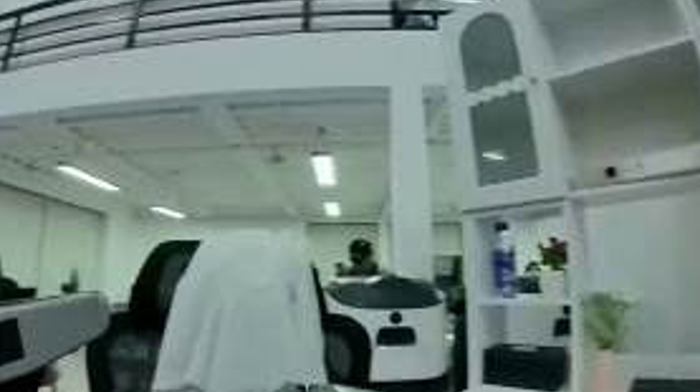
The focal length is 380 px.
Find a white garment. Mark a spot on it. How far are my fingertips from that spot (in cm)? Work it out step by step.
Where the fingertips would meet: pixel (294, 379), depth ~ 10.7 cm
White garment: pixel (246, 314), depth ~ 58.4 cm
Forward = object depth - fingertip depth = 58.4 - 10.7 = 47.7 cm
Right of the fingertips ~ -10.6 cm
Down from the fingertips ~ 12.9 cm
Distance = sqrt(forward**2 + right**2 + down**2) = sqrt(47.7**2 + (-10.6)**2 + 12.9**2) = 50.5 cm
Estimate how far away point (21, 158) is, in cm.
408.2
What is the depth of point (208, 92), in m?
2.514
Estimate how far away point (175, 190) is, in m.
5.171
